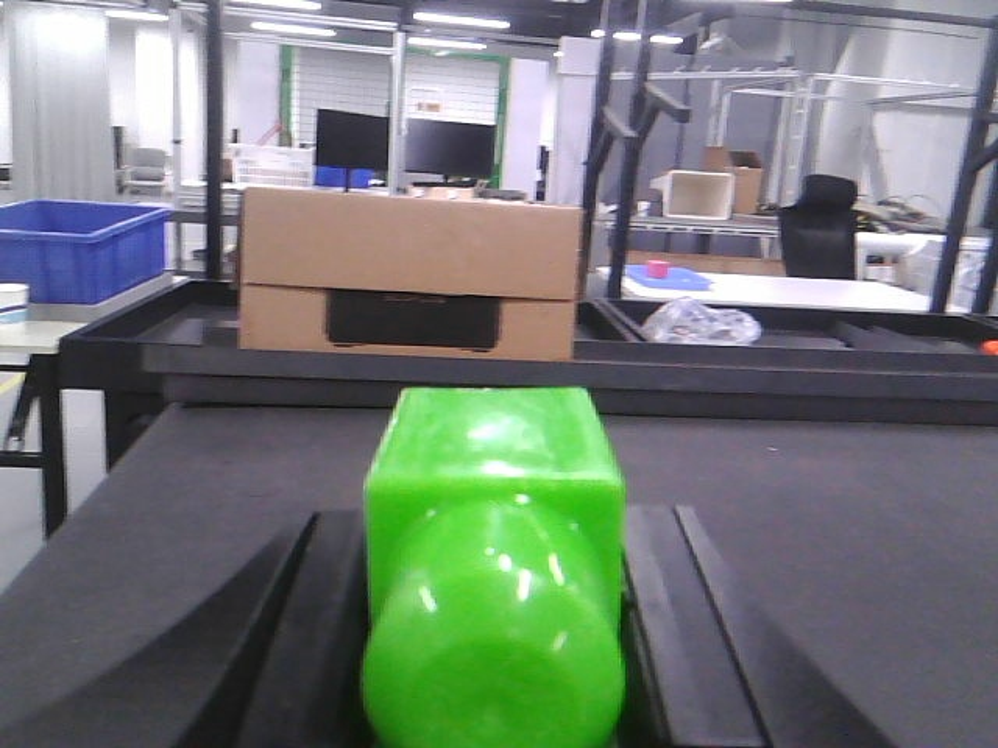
- Set the gripper width for the cardboard box: how wide is it?
- 8.0 inches.
